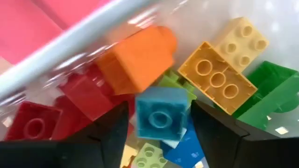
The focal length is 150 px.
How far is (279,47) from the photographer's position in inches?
5.53

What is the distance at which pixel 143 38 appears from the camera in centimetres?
9.2

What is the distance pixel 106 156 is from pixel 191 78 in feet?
0.289

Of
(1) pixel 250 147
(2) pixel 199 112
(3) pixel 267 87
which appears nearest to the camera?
(1) pixel 250 147

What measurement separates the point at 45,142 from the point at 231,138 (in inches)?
2.59

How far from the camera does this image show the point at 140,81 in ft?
0.296

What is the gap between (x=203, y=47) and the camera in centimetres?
11.9

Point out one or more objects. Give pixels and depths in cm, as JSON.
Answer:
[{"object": "blue brick", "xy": [161, 118], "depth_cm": 10.2}]

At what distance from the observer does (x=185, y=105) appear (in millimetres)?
97

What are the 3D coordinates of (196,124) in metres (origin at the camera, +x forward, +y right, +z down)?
(0.097, 0.030, 0.026)

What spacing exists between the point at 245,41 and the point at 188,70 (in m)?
0.050

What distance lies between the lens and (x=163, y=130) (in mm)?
103

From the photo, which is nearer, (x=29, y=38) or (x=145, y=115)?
(x=145, y=115)

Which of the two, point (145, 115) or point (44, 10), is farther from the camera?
point (44, 10)

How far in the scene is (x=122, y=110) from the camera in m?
0.088

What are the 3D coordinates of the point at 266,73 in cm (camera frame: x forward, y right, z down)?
(13.6, 10.6, -0.9)

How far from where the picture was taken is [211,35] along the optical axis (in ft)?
0.452

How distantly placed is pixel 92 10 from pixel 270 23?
0.523 feet
